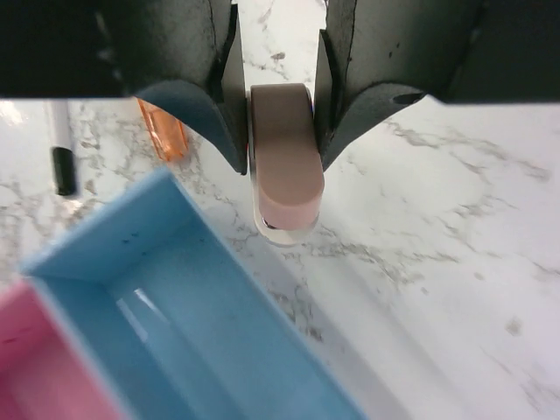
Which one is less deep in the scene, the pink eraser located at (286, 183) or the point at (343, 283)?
the pink eraser located at (286, 183)

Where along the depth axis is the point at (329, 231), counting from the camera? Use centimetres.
23 centimetres

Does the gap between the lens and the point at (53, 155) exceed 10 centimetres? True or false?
true

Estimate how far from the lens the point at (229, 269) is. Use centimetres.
22 centimetres

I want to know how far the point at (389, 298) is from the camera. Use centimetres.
22 centimetres

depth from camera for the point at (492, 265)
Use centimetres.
23 centimetres

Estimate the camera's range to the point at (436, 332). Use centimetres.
22 centimetres

